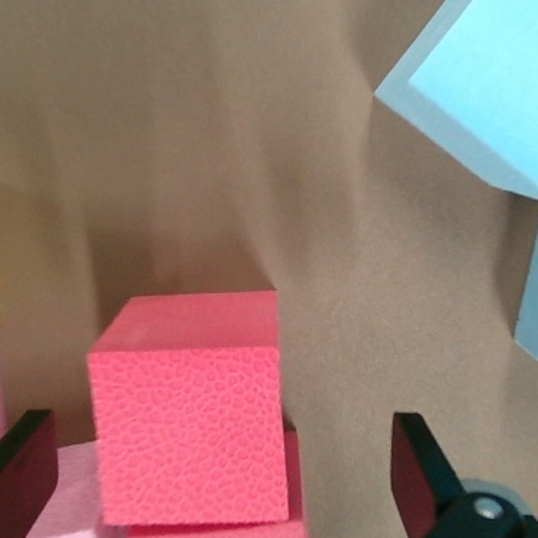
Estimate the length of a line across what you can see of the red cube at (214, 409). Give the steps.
Physical span ≈ 5.4 cm
Edge pixels: (95, 417), (280, 405)
Apparent span = √((280 - 95)² + (417 - 405)²) = 185 px
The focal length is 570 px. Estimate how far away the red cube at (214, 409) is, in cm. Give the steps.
Depth = focal length × physical span / apparent span = 570 × 5.4 / 185 = 16.6 cm
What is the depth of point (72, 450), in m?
0.24
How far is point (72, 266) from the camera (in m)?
0.23
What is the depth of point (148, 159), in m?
0.22
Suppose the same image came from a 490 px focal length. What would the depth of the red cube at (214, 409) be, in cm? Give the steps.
Depth = focal length × physical span / apparent span = 490 × 5.4 / 185 = 14.3 cm
